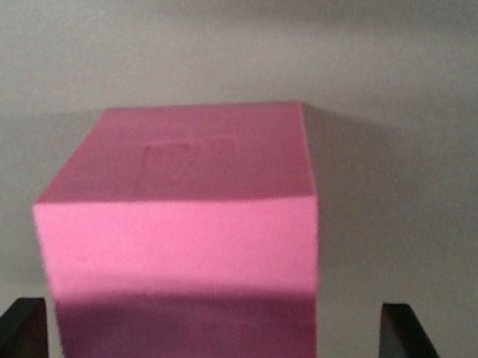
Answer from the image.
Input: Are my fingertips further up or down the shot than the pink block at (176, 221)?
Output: Down
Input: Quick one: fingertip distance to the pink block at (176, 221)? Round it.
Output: About 0.06 meters
